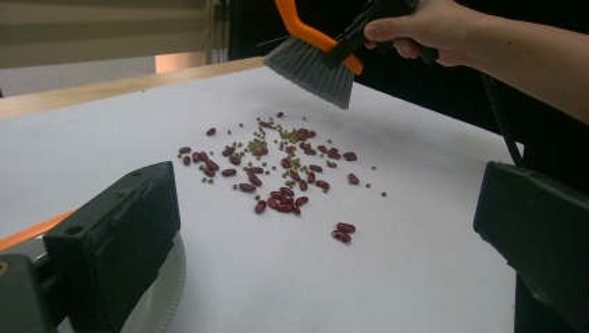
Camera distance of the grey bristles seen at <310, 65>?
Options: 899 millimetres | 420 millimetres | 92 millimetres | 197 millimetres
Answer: 420 millimetres
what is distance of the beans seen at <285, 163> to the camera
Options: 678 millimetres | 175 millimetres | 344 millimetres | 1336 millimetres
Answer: 344 millimetres
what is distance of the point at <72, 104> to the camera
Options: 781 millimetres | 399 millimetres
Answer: 399 millimetres
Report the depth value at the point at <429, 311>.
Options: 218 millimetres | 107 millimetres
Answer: 218 millimetres
